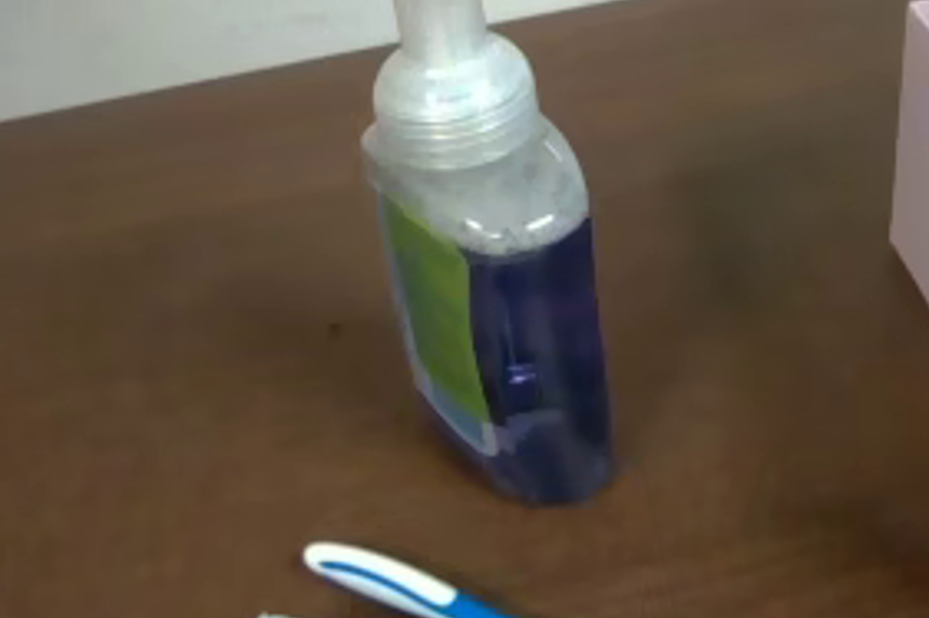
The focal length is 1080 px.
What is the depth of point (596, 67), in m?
0.557
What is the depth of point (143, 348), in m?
0.422
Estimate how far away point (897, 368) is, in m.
0.339
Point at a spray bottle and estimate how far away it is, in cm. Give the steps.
Pixel: (477, 176)
Endpoints: (383, 209), (577, 167)
Apparent size = √((577 - 383)² + (209 - 167)²) = 198 px
Real size ≈ 5.0 cm
Depth = focal length × real size / apparent size = 1080 × 5.0 / 198 = 27.3 cm
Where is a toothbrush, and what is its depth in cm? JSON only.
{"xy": [358, 570], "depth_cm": 29.6}
